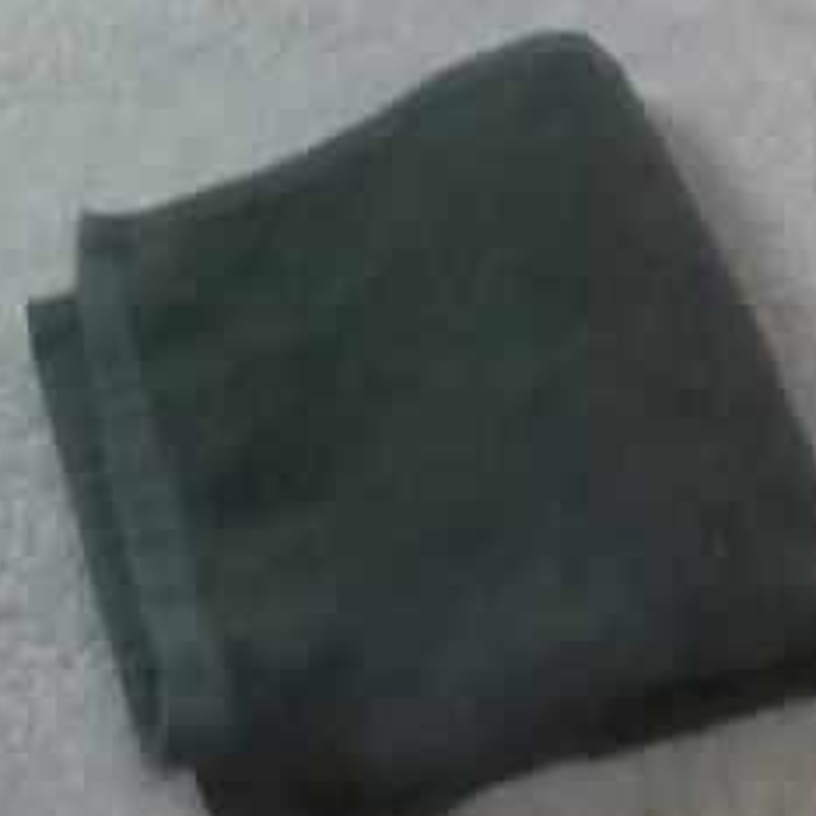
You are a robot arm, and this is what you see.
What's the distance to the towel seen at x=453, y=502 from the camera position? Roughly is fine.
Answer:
43cm
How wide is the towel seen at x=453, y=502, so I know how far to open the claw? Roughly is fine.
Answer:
15cm
